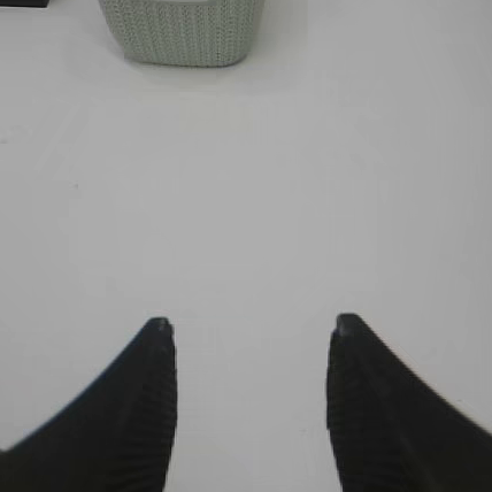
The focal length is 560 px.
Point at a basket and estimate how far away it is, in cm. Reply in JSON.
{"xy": [181, 27], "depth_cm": 48.2}
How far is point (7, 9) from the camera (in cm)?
58.1
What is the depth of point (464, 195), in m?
0.438
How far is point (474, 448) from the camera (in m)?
0.072
